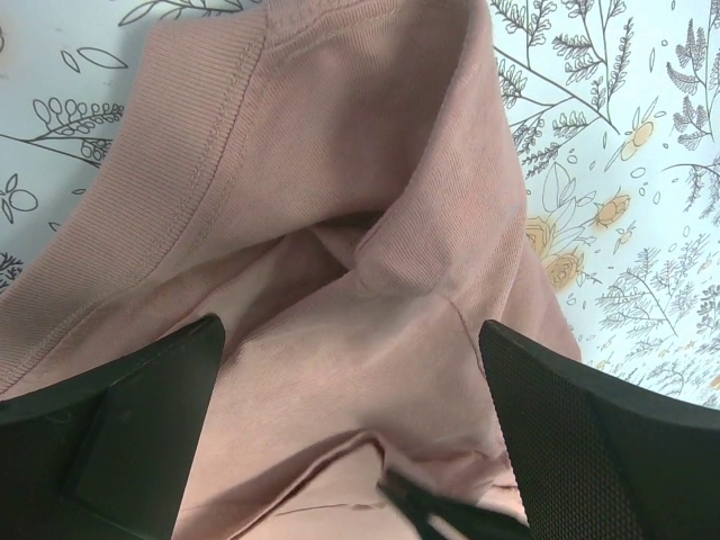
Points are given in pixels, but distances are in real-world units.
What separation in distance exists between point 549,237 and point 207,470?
0.618 feet

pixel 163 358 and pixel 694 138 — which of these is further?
pixel 694 138

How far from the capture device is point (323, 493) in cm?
24.5

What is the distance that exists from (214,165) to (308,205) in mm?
30

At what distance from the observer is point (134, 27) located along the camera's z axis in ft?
0.307

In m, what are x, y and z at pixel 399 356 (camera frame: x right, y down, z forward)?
(0.021, 0.036, 0.192)

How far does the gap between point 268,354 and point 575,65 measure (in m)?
0.149

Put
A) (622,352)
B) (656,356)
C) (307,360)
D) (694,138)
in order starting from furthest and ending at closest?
(656,356) → (622,352) → (694,138) → (307,360)

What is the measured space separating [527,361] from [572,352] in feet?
0.496

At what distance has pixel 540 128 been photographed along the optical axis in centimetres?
15.9

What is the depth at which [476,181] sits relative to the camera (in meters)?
0.137

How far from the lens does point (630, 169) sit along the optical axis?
0.195 m

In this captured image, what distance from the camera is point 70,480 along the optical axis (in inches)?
2.82

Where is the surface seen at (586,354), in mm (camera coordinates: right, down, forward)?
(164, 56, 305)

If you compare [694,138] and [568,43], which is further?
[694,138]

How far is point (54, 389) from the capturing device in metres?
0.086

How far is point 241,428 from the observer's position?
19.0cm

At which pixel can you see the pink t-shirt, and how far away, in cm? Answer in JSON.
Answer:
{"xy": [338, 203], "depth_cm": 13.6}
